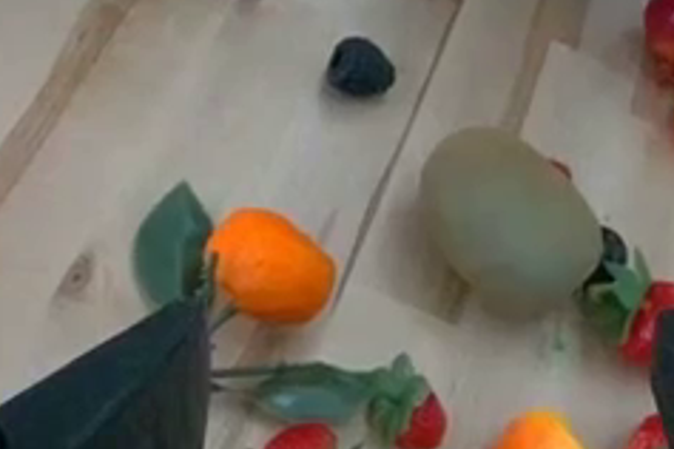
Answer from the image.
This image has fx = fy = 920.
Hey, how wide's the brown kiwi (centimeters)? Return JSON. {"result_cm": 7.2}
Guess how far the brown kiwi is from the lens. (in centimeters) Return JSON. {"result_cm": 31.9}
